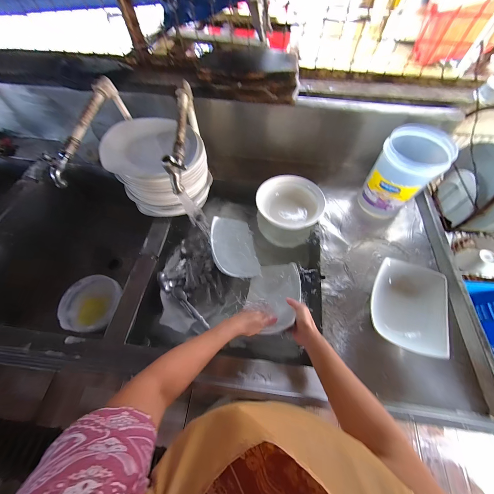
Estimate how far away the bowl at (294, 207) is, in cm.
72.8
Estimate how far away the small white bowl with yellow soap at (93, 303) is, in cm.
63.8
